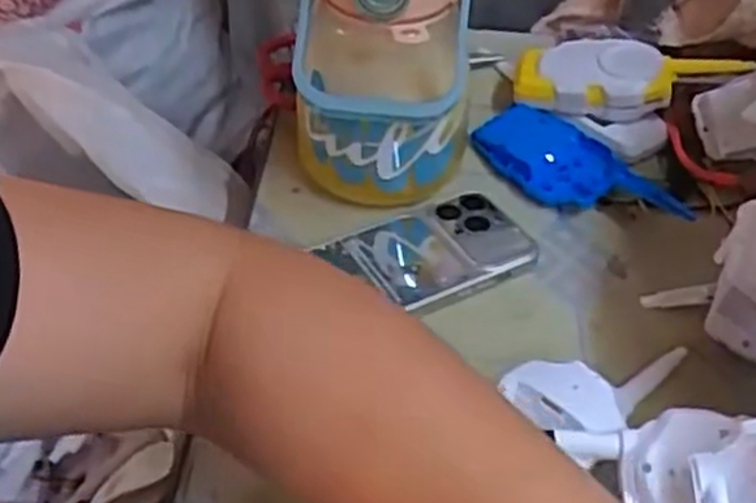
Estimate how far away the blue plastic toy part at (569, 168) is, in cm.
60.4
